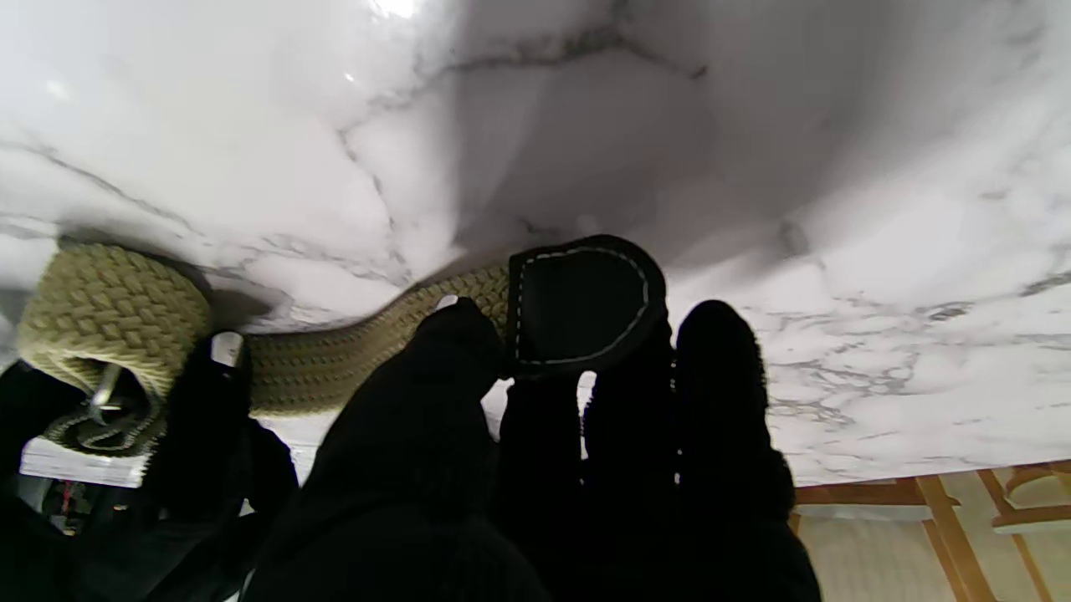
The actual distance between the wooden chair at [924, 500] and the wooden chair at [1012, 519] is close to 6 centimetres.
